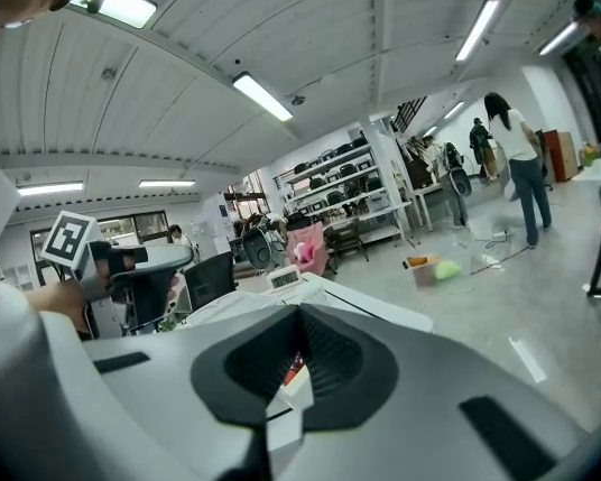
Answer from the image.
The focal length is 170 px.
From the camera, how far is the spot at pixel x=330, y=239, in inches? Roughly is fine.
About 124 in.
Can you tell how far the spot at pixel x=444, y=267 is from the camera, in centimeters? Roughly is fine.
About 132 cm.
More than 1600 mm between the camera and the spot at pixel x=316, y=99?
Yes.
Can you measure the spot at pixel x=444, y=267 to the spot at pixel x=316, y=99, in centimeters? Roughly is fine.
About 306 cm.
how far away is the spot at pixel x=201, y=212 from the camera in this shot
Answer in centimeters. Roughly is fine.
About 455 cm.
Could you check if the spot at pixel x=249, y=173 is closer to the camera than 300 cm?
No.
